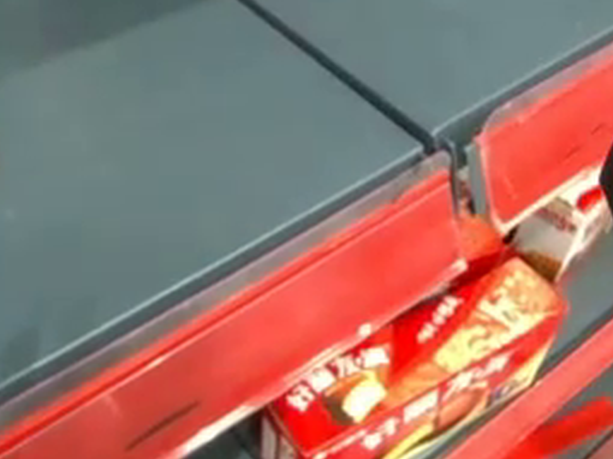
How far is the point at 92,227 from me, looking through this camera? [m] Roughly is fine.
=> 0.23 m
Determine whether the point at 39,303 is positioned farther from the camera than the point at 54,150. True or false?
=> false
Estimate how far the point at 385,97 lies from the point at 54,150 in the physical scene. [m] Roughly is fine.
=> 0.12 m
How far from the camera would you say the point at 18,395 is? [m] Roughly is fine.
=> 0.20 m
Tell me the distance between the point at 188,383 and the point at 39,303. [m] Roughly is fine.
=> 0.05 m
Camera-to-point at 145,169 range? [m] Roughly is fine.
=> 0.25 m
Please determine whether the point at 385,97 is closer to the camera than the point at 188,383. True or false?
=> false
